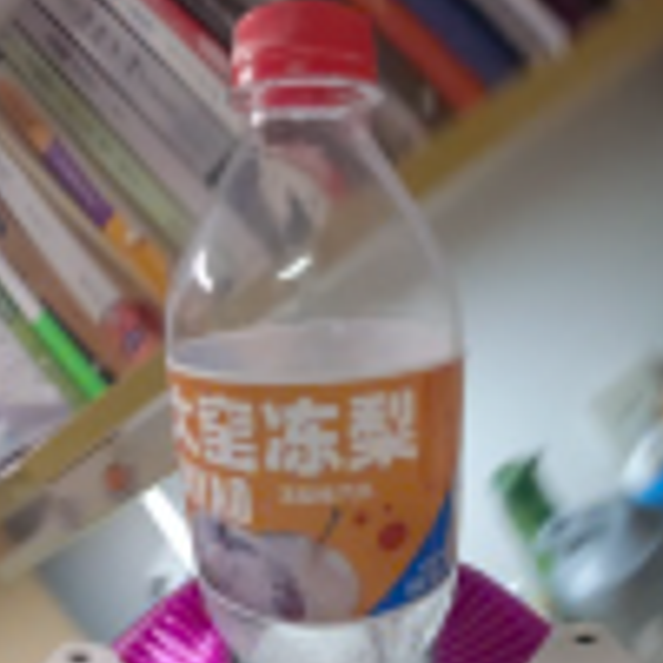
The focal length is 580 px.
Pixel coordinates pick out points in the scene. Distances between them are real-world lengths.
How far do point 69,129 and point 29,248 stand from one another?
0.077 meters

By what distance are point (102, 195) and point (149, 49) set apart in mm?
93

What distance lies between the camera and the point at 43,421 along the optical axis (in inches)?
14.14

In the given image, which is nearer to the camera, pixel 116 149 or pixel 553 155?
pixel 116 149

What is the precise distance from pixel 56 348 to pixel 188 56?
0.202 meters

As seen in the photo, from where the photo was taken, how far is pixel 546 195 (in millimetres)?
578

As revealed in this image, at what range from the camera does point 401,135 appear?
0.284 meters

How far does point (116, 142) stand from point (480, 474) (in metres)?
0.524

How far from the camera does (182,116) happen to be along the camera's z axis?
30.8cm

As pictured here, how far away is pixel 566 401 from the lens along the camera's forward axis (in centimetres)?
61.1

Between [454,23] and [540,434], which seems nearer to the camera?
[454,23]

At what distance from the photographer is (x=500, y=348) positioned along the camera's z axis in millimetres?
616

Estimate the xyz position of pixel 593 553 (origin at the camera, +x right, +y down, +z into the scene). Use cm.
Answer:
(17.7, 15.0, 34.3)

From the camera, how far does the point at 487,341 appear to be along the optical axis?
61.8 cm

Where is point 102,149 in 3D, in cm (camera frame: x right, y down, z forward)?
(-13.7, -10.9, 31.6)

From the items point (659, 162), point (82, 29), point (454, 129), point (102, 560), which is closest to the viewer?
point (454, 129)

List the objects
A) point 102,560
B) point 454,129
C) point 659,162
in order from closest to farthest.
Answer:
point 454,129, point 659,162, point 102,560

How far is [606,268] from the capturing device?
1.898ft

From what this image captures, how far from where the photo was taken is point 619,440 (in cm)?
60.1

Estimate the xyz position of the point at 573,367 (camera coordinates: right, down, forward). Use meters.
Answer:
(0.268, 0.041, 0.604)

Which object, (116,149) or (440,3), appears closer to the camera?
(440,3)

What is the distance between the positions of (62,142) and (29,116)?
0.036 meters

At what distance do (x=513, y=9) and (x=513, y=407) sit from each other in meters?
0.473
